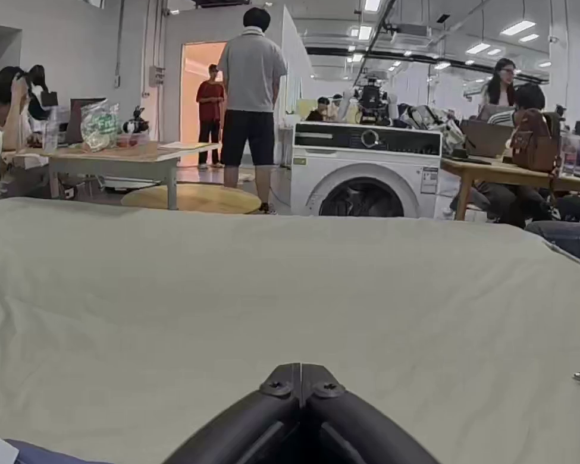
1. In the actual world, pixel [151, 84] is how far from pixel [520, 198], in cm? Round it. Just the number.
609
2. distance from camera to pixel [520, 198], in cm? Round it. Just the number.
177
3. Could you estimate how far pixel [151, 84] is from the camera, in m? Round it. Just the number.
5.58
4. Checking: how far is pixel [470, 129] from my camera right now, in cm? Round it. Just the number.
145
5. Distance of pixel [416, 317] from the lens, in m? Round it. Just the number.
0.47
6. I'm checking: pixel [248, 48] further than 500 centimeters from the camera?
No.
